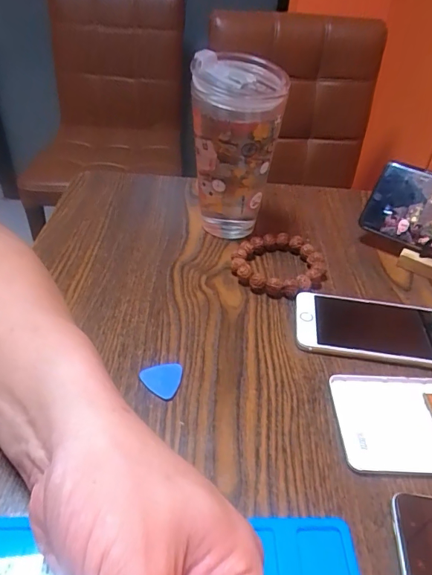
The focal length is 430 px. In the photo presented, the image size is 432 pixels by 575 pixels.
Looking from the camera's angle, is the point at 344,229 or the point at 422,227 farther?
the point at 344,229

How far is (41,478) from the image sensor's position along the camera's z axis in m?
0.191

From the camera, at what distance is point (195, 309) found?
372 mm

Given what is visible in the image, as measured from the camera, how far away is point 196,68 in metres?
0.373

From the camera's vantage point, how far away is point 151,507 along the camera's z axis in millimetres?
158

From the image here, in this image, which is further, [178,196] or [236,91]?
[178,196]

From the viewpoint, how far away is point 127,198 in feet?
1.665

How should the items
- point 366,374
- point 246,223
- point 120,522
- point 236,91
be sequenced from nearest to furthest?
point 120,522, point 366,374, point 236,91, point 246,223

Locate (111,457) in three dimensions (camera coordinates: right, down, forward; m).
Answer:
(-0.040, 0.065, 0.168)

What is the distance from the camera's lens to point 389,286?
1.346 ft

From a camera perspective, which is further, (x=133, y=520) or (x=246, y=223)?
(x=246, y=223)

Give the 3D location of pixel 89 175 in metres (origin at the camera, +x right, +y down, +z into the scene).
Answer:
(-0.157, -0.139, 0.540)

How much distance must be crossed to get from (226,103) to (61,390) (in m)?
0.268

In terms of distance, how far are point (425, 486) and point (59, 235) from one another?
0.376 m

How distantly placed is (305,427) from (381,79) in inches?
35.03

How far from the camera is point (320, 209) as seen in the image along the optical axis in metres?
0.515

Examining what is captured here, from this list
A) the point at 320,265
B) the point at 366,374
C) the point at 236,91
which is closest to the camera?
the point at 366,374

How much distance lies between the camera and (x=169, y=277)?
0.401 meters

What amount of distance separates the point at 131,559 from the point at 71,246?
0.329 meters

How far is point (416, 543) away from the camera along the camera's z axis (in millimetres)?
231

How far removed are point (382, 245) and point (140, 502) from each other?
379 mm

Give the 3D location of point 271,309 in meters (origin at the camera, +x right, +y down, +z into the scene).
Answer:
(0.048, 0.019, 0.376)

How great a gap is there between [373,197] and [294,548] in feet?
1.116
